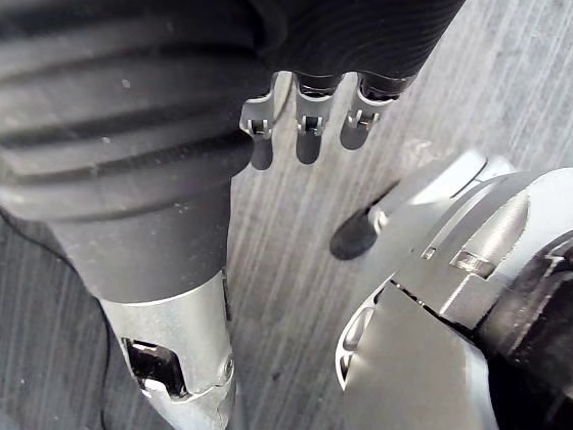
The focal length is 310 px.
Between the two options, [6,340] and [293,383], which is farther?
[6,340]

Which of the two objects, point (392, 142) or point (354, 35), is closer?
point (354, 35)

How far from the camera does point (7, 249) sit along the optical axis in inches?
32.09

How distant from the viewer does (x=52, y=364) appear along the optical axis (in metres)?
0.805

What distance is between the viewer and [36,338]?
0.815 meters

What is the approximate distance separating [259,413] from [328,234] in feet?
1.390

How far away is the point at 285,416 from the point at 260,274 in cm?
30.8

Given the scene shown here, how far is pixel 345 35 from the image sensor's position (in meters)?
0.073

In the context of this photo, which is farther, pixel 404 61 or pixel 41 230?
pixel 41 230

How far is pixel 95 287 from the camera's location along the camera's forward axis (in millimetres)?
52

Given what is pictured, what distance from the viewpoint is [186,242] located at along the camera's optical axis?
0.050 m

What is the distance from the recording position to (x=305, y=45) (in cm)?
7.4

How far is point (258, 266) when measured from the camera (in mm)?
641

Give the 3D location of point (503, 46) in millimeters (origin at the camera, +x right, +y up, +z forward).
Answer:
(345, 267, 515)

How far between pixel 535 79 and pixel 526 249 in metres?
0.557

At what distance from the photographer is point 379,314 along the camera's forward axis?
0.153 m

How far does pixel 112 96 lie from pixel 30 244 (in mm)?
991

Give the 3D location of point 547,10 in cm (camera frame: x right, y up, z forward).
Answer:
(40.5, 31.6, 49.9)

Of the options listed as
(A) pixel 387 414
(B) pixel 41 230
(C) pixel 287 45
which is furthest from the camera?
(B) pixel 41 230

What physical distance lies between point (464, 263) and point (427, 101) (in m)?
0.509

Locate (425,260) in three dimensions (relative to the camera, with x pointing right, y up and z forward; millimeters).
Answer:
(65, -22, 147)

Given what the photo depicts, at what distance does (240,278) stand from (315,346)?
20.6 centimetres

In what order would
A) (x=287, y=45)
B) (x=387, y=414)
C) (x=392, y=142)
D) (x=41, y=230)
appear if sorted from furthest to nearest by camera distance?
(x=41, y=230) → (x=392, y=142) → (x=387, y=414) → (x=287, y=45)
